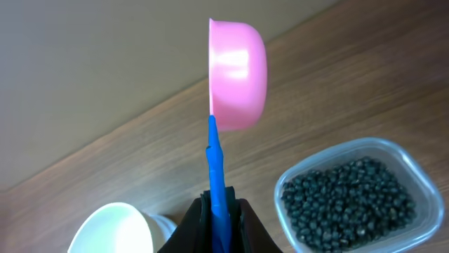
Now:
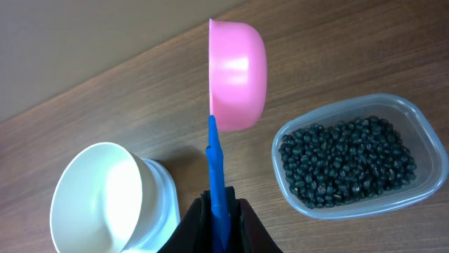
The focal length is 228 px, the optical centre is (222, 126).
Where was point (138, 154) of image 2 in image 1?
[147, 211]
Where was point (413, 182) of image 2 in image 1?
[415, 220]
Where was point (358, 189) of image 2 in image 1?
[363, 232]
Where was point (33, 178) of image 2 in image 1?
[41, 243]
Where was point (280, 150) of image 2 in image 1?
[282, 198]
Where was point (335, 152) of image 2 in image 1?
[335, 195]
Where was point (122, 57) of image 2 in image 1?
[128, 116]
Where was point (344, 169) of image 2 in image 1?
[346, 211]
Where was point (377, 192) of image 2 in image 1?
[382, 233]
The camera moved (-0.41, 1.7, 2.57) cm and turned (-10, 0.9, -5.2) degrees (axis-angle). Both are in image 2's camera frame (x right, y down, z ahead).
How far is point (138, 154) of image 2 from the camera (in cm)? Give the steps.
In image 1: (147, 211)
Lens distortion: small
Corrected for the turn = (147, 211) rotated by (10, -0.9, 5.2) degrees = (141, 162)
Disparity in y = 162 - 154 = 8 px, too small to triangulate
Depth by eye ≈ 43.6 cm
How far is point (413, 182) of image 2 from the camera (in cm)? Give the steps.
In image 1: (415, 220)
Lens distortion: small
Corrected for the turn = (415, 220) rotated by (10, -0.9, 5.2) degrees = (391, 191)
Disparity in x = 391 - 413 = -22 px
Pixels from centre = 391 - 222 = 169 px
Depth = (focal length * move right - pixels from centre * move ahead) / disparity = (228 * (-0.41) - 169 * 2.57) / (-22) = (-93.48 - 434.33) / (-22) = -527.81 / (-22) = 24.0 cm
